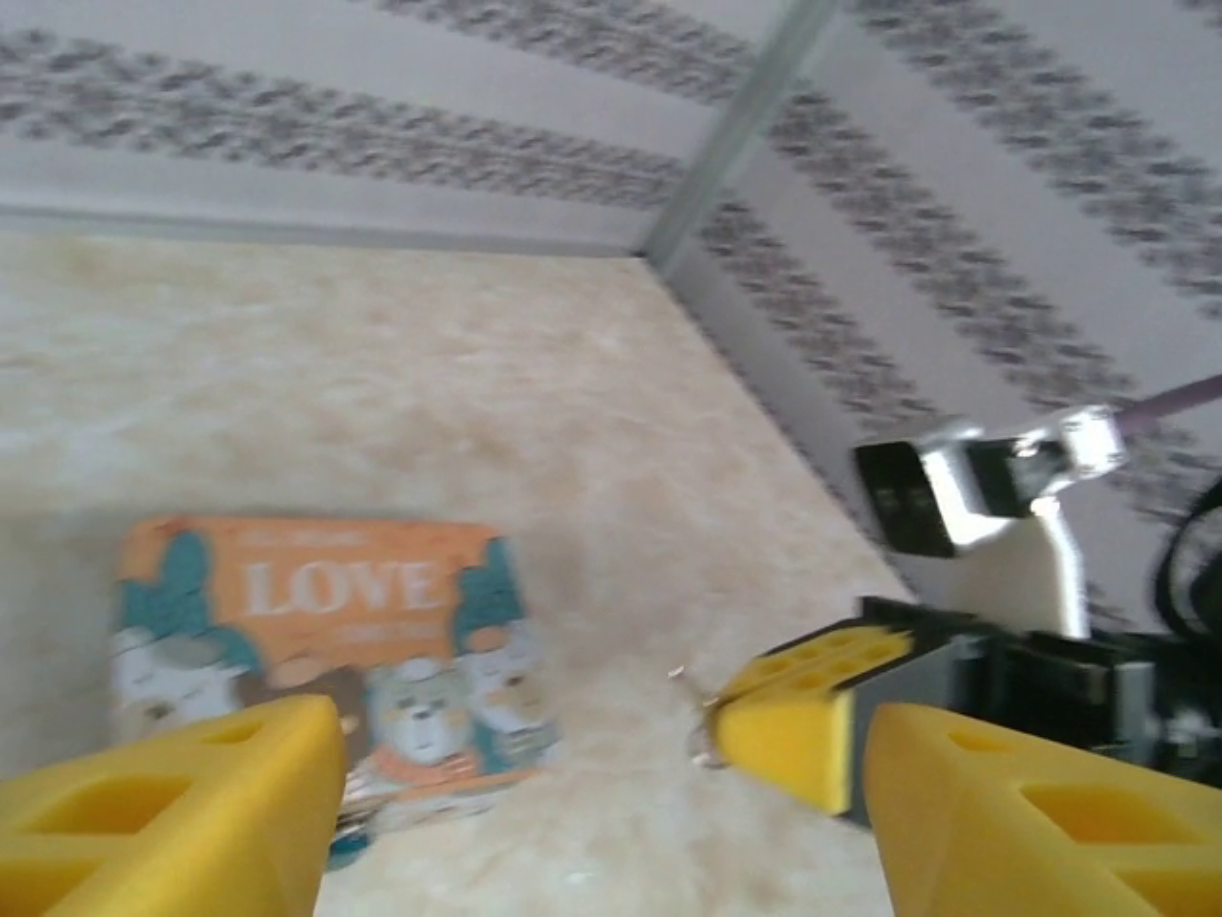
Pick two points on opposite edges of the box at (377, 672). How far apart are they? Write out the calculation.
Physical size ~ 17.2 cm
Edge pixels: (113, 667), (539, 676)
Apparent size = sqrt((539 - 113)**2 + (676 - 667)**2) = 426 px
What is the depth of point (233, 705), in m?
0.28
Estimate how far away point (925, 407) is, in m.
0.72
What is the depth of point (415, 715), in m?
0.31
